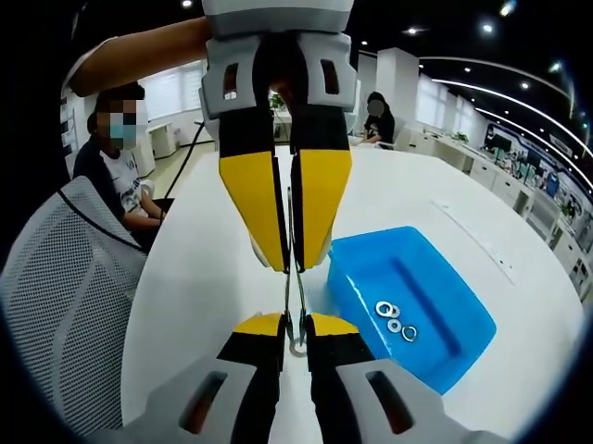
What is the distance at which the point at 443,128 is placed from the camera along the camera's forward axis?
12.462ft

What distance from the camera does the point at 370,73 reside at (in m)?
3.226

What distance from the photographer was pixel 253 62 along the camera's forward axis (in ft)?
0.222

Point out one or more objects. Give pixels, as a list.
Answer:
- thin metal tweezers (301, 289)
- grey mesh chair (66, 305)

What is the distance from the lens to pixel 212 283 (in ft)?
0.646

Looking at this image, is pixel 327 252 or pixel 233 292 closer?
pixel 327 252

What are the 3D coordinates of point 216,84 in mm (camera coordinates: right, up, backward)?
(-37, 65, -66)

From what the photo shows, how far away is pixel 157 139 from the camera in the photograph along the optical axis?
9.668 feet

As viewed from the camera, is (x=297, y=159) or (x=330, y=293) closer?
(x=297, y=159)

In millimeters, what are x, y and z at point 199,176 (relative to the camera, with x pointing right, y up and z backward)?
(-253, 129, -444)

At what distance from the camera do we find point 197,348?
13.4 centimetres

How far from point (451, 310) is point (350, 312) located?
0.384 feet

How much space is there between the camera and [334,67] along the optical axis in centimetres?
7.1

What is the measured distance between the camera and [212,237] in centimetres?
26.0

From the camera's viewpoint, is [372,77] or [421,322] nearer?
[421,322]

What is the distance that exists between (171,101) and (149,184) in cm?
393.7

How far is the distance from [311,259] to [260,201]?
29 mm

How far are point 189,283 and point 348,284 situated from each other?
0.561 ft
